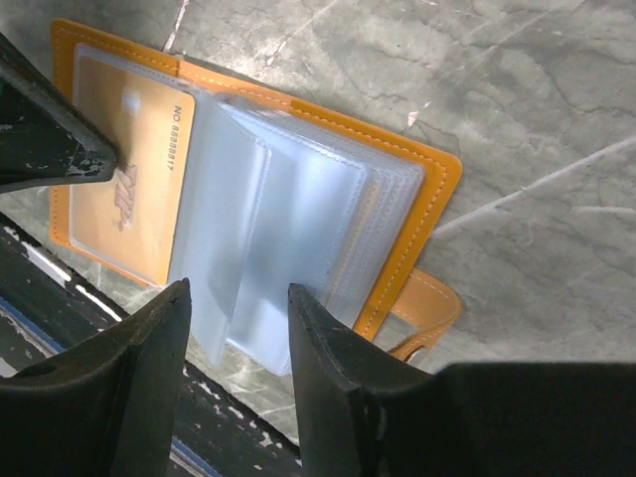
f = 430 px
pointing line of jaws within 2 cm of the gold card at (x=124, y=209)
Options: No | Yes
No

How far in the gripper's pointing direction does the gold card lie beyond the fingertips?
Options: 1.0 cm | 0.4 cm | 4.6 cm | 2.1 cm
4.6 cm

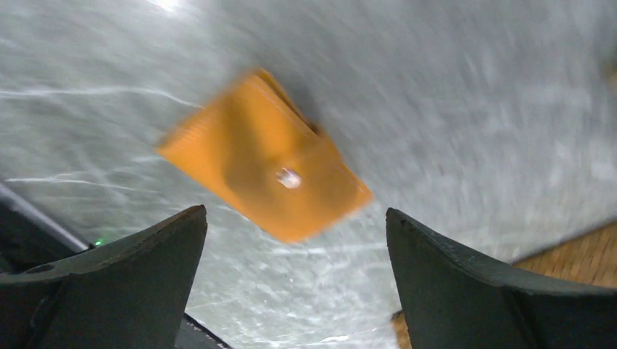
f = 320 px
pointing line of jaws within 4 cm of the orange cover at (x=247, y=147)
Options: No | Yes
Yes

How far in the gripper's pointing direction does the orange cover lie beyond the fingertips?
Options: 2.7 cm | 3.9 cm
2.7 cm

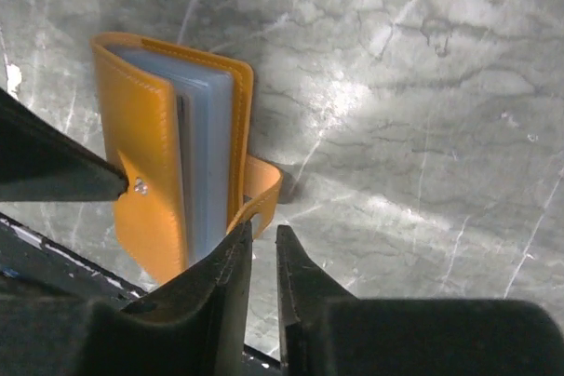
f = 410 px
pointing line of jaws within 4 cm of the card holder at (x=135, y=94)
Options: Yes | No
No

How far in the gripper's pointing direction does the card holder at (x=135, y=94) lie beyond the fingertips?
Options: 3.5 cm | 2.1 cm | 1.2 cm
3.5 cm

